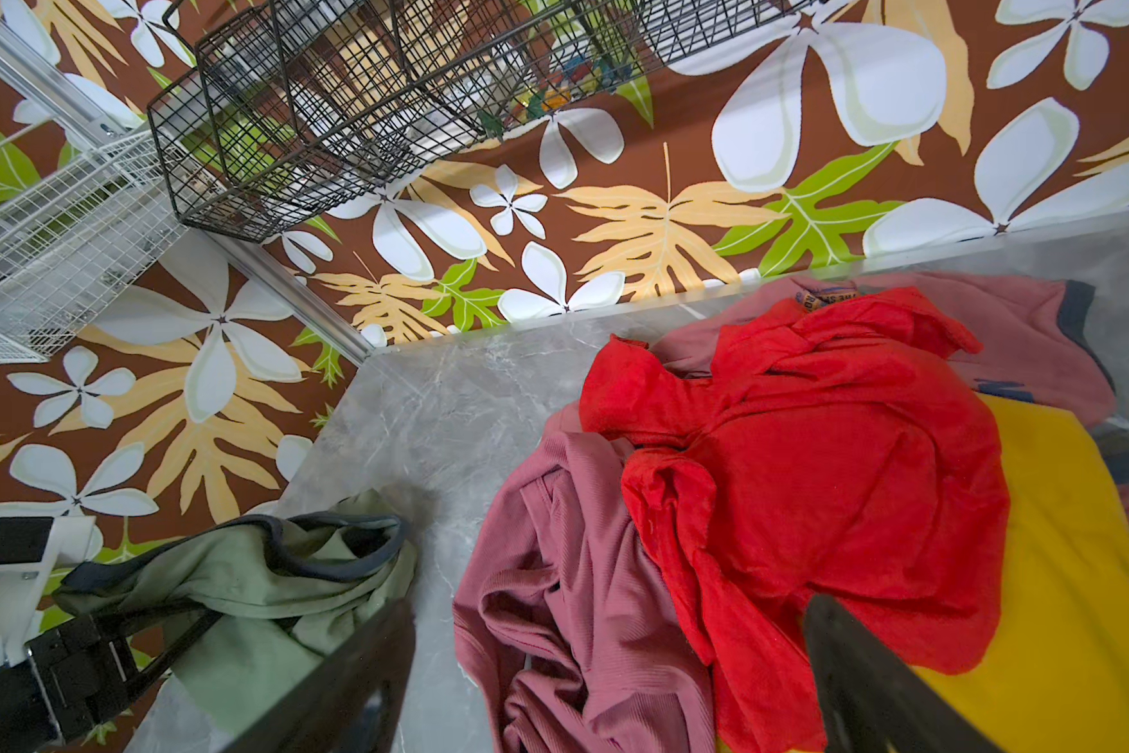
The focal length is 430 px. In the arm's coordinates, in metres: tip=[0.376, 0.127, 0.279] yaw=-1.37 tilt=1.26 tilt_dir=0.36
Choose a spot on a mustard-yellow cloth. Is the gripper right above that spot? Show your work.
Mustard-yellow cloth: at (1071, 692)
Spot straight below the gripper: (754, 722)
Error right in the image ≈ 0.146 m
Error up in the image ≈ 0.009 m
Image right, in the arm's axes = (cos(yaw), sin(yaw)) = (cos(-1.37), sin(-1.37)) = (0.199, -0.980)
Image up, in the arm's axes = (-sin(yaw), cos(yaw)) = (0.980, 0.199)
Move = error right * image right + error up * image up = 0.146 * (0.199, -0.980) + 0.009 * (0.980, 0.199) = (0.038, -0.141) m
New position = tip + move = (0.376, 0.127) + (0.038, -0.141) = (0.414, -0.014) m
Length of the move = sqrt(0.038^2 + (-0.141)^2) = 0.146 m
Lined up (within 0.02 m)? 0.146 >= 0.02, so no
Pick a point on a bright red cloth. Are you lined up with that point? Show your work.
Bright red cloth: at (814, 473)
Spot straight below the gripper: (754, 722)
Error right in the image ≈ 0.063 m
Error up in the image ≈ 0.105 m
Image right, in the arm's axes = (cos(yaw), sin(yaw)) = (cos(-1.37), sin(-1.37)) = (0.199, -0.980)
Image up, in the arm's axes = (-sin(yaw), cos(yaw)) = (0.980, 0.199)
Move = error right * image right + error up * image up = 0.063 * (0.199, -0.980) + 0.105 * (0.980, 0.199) = (0.115, -0.041) m
New position = tip + move = (0.376, 0.127) + (0.115, -0.041) = (0.491, 0.086) m
Length of the move = sqrt(0.115^2 + (-0.041)^2) = 0.122 m
Lined up (within 0.02 m)? 0.122 >= 0.02, so no
